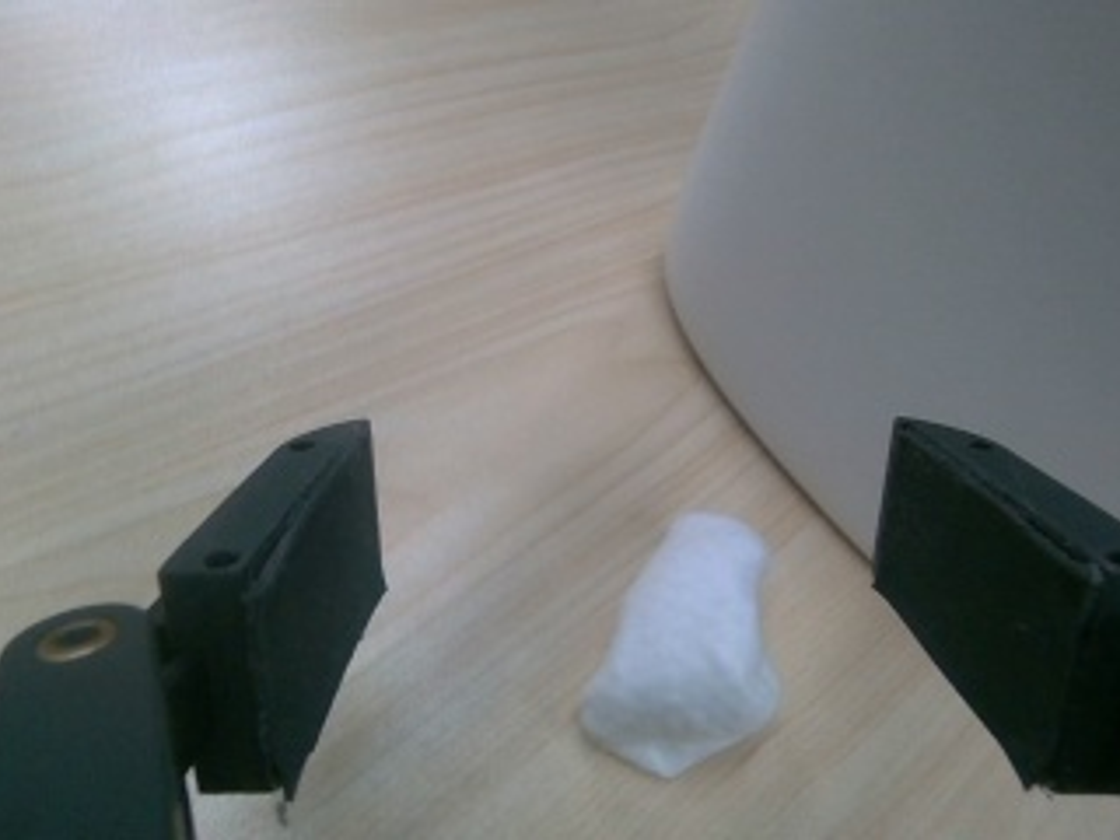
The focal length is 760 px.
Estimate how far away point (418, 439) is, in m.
0.17
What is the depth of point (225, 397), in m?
0.16
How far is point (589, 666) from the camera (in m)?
0.14
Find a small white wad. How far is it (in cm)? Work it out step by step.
Pixel: (687, 642)
Endpoints: (650, 770), (754, 533)
Span in the image = sqrt((754 - 650)^2 + (770 - 533)^2) = 259 px
True span ≈ 4.7 cm
Depth = focal length * true span / span in the image = 760 * 4.7 / 259 = 13.8 cm
